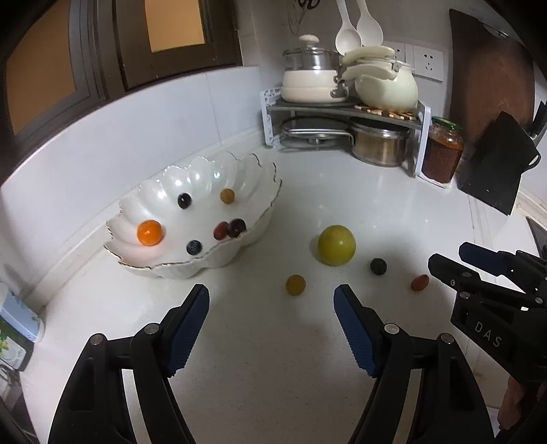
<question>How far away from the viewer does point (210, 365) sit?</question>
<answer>17.5 cm or so.</answer>
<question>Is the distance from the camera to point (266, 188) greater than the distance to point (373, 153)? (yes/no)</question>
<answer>No.</answer>
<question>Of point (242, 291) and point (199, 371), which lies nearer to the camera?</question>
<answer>Point (199, 371) is in front.</answer>
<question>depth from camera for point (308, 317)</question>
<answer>I'd say 20.7 cm.</answer>
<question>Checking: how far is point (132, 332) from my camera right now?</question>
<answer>Point (132, 332) sits about 20.2 cm away.</answer>
